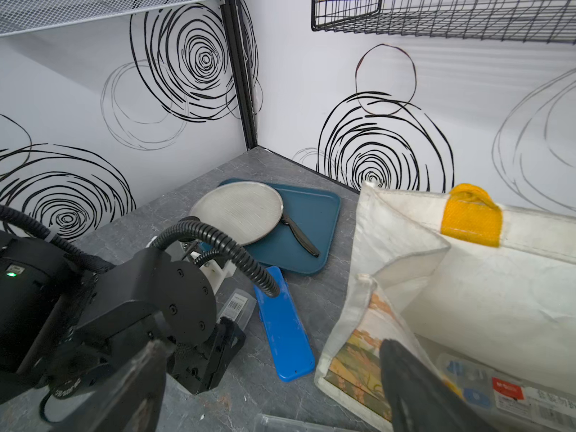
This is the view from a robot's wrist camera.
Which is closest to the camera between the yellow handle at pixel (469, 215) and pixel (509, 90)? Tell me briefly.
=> Going with the yellow handle at pixel (469, 215).
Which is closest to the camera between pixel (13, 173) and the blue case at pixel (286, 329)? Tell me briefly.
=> Going with the blue case at pixel (286, 329).
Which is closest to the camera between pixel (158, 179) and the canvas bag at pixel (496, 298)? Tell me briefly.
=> Going with the canvas bag at pixel (496, 298).
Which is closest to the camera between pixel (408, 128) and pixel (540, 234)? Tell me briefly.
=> Going with pixel (540, 234).
